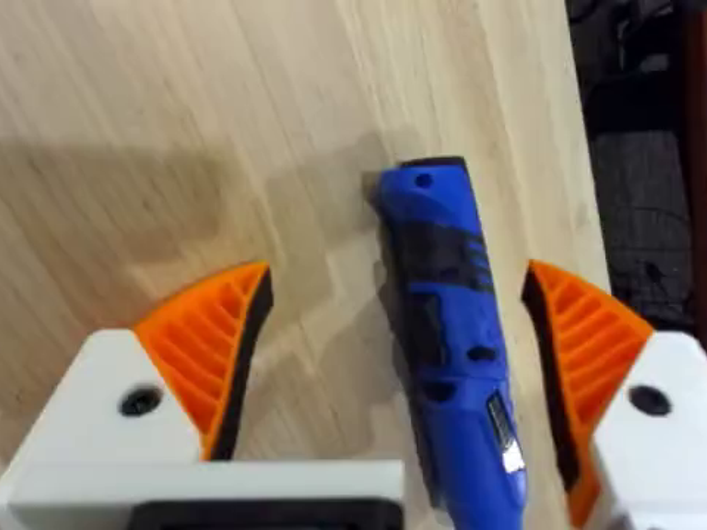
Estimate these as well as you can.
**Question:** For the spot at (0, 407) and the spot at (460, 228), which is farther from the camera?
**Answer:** the spot at (460, 228)

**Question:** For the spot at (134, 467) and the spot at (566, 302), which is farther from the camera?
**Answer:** the spot at (566, 302)

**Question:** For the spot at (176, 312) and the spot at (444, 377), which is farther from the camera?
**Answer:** the spot at (444, 377)

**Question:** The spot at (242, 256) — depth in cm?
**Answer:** 20.0 cm

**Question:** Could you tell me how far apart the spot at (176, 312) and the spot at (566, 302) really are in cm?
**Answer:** 12.5 cm

